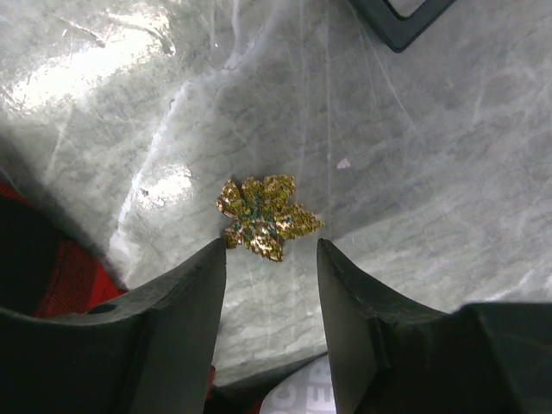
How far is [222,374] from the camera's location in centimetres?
21.4

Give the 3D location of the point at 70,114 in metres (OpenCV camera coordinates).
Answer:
(-0.073, -0.031, 0.115)

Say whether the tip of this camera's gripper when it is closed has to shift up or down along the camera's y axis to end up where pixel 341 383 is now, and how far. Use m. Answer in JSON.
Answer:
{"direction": "down", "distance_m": 0.030}

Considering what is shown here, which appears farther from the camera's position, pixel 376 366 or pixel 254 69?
pixel 254 69

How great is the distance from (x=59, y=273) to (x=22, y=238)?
0.75 inches

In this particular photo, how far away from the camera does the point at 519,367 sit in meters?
0.030

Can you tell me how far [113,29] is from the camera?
101 millimetres

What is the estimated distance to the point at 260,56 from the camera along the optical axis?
108mm

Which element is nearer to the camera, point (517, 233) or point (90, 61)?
point (90, 61)

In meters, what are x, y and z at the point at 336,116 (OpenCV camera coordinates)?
(0.019, -0.032, 0.121)

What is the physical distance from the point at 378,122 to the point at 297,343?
137mm

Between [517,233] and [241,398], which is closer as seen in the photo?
[517,233]

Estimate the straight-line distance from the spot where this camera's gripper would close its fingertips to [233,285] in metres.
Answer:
0.034

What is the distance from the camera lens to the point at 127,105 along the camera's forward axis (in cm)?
11.4

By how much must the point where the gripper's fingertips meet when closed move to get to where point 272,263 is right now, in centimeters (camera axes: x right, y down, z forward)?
(0.0, 0.9, 1.1)

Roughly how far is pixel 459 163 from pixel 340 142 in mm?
50

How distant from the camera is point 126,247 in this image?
0.150 meters

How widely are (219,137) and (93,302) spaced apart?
92 mm

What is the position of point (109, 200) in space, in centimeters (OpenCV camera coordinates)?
(-7.0, -0.2, 13.5)

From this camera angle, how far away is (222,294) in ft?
0.454

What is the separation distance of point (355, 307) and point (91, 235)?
0.396 feet

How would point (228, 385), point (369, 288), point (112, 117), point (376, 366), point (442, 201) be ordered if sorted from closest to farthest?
point (376, 366) < point (369, 288) < point (112, 117) < point (442, 201) < point (228, 385)

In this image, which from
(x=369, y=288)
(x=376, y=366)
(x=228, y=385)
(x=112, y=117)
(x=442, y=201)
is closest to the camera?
(x=376, y=366)

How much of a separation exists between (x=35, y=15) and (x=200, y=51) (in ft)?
0.156

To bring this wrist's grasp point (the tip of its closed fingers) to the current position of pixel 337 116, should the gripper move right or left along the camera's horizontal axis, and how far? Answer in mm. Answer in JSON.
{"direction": "right", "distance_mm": 25}

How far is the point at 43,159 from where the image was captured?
124 millimetres

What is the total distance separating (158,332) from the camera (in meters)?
0.071
